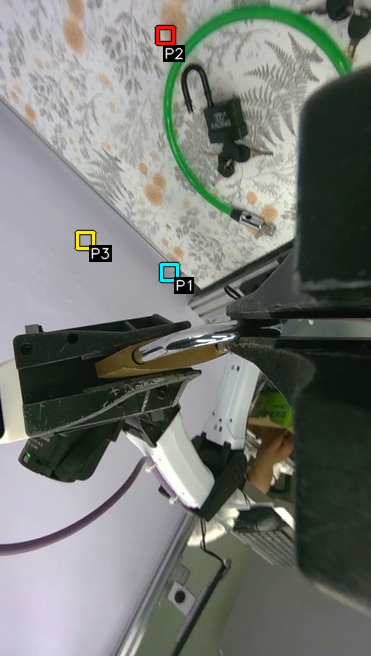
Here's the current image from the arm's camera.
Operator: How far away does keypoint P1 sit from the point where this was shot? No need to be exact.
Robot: 89 cm.
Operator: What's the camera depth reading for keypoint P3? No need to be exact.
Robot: 80 cm.
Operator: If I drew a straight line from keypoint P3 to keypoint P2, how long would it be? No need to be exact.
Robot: 46 cm.
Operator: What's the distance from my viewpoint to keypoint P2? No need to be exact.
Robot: 44 cm.
